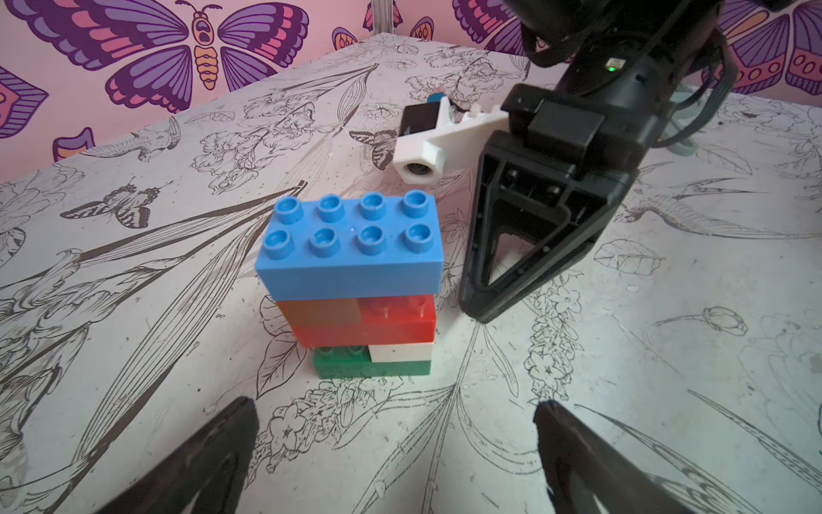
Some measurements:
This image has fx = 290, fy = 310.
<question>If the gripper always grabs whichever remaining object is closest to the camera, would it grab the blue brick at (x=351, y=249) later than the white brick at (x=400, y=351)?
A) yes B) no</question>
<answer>B</answer>
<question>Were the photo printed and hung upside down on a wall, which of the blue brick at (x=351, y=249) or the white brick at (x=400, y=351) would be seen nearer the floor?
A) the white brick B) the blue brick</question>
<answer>B</answer>
